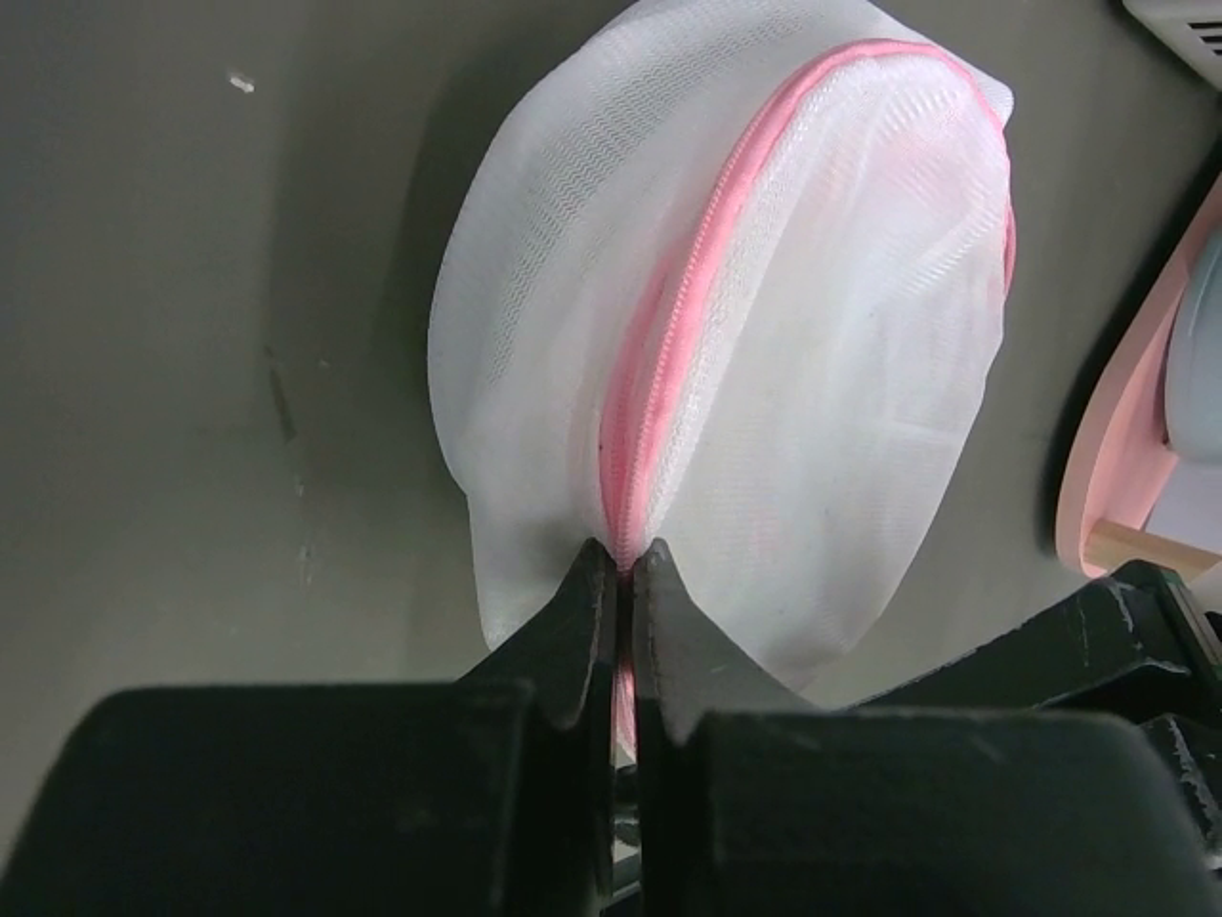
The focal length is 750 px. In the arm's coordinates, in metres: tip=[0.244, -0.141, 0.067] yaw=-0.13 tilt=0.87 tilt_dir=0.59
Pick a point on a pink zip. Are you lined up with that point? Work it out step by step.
Pink zip: at (673, 335)
Spot straight below the gripper: (478, 480)
Gap right in the image: about -0.007 m, ignoring height (the point only appears right of the landing spot because of the viewpoint)
Gap up in the image: about 0.047 m
Image right, in the arm's axes = (cos(yaw), sin(yaw)) = (cos(-0.13), sin(-0.13)) = (0.992, -0.130)
Image up, in the arm's axes = (-sin(yaw), cos(yaw)) = (0.130, 0.992)
Move = gap right * image right + gap up * image up = -0.007 * (0.992, -0.130) + 0.047 * (0.130, 0.992) = (-0.001, 0.048) m
Target = tip + move = (0.244, -0.141) + (-0.001, 0.048) = (0.243, -0.093) m
Length of the move = sqrt((-0.001)^2 + 0.048^2) = 0.048 m
Lined up (within 0.02 m)? 0.048 >= 0.02, so no
